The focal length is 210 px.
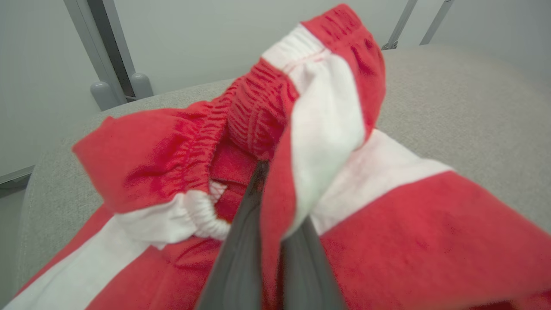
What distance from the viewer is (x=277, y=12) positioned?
548mm

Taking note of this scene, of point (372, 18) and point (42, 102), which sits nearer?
point (42, 102)

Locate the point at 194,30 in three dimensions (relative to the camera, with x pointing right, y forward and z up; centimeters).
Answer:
(-18.0, 47.3, 28.0)

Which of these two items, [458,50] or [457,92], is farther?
[458,50]

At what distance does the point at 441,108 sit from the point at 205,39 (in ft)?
1.627

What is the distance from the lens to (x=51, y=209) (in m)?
0.153

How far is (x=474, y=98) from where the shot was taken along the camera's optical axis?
0.307 metres

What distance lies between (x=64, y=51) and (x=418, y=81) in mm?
616

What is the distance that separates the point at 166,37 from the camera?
1.480 feet

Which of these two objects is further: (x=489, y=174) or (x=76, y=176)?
(x=489, y=174)

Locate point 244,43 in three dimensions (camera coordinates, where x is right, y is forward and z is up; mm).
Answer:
(-79, 561, 295)

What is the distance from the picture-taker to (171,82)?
0.529m

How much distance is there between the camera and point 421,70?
0.366 metres

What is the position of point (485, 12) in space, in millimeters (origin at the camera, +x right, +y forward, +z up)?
(697, 638, 463)

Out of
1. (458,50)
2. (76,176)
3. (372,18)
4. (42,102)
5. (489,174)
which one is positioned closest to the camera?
(76,176)

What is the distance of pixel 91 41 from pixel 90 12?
0.172ft

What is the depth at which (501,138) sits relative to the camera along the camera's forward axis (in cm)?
24.5

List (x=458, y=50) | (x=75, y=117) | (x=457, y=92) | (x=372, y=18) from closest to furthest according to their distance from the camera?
(x=457, y=92), (x=75, y=117), (x=458, y=50), (x=372, y=18)

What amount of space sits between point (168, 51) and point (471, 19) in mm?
967

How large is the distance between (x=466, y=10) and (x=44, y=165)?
1129 millimetres

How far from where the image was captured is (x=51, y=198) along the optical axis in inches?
6.29

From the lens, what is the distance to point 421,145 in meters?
0.217

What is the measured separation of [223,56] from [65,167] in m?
0.468
